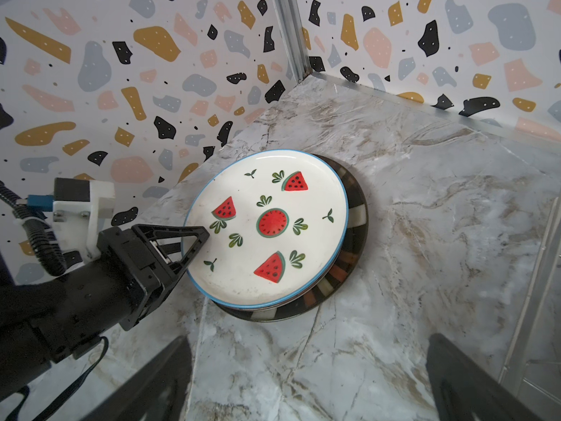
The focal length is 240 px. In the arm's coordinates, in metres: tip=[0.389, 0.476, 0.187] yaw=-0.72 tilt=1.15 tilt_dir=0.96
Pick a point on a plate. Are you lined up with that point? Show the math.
Plate: pixel (270, 208)
Spot straight below the gripper: (351, 387)
Error right in the picture ≈ -0.081 m
Error up in the picture ≈ 0.175 m
Picture right, in the arm's axes = (cos(yaw), sin(yaw)) = (cos(-0.72), sin(-0.72)) = (0.752, -0.659)
Picture up, in the arm's axes = (-sin(yaw), cos(yaw)) = (0.659, 0.752)
Move = error right · picture right + error up · picture up = -0.081 · (0.752, -0.659) + 0.175 · (0.659, 0.752) = (0.054, 0.185) m
New position = tip + move = (0.389, 0.476) + (0.054, 0.185) = (0.443, 0.661) m
Length of the move = √(0.054² + 0.185²) = 0.193 m
Lined up (within 0.02 m)? 0.193 ≥ 0.02, so no
